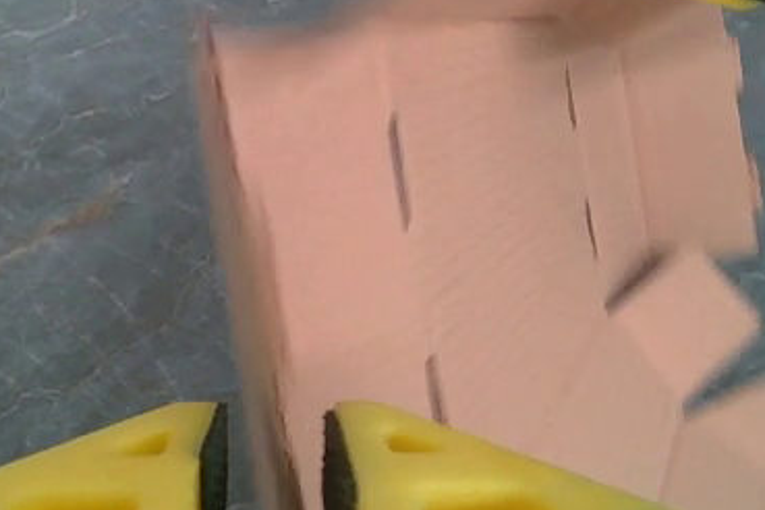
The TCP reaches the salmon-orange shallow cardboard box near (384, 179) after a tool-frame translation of 19 millimetres to the right, 4 millimetres up and 55 millimetres forward.
